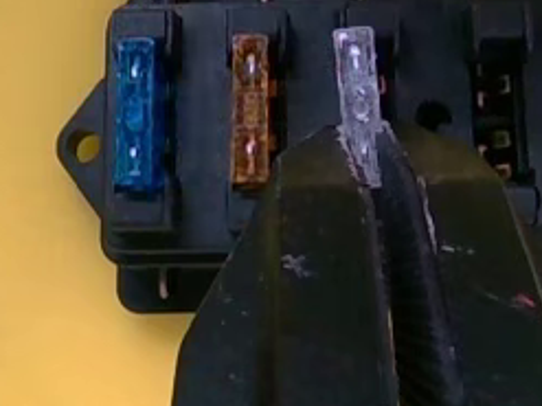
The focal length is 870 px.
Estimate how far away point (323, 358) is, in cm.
6.0
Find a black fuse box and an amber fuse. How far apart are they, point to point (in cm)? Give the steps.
Black fuse box: at (507, 134), depth ≈ 11.9 cm
Amber fuse: at (251, 117), depth ≈ 11.5 cm
Gap in the image plane ≈ 3.5 cm
Depth gap = 11.9 − 11.5 = 0.4 cm
Straight-line distance = √(gap in the image plane² + depth gap²) = √(3.5² + 0.4²) = 3.5 cm
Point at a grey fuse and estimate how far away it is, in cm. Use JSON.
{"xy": [356, 75], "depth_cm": 10.5}
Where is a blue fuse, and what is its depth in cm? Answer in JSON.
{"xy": [139, 115], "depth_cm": 11.5}
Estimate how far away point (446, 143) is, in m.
0.095
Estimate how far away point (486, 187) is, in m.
0.077
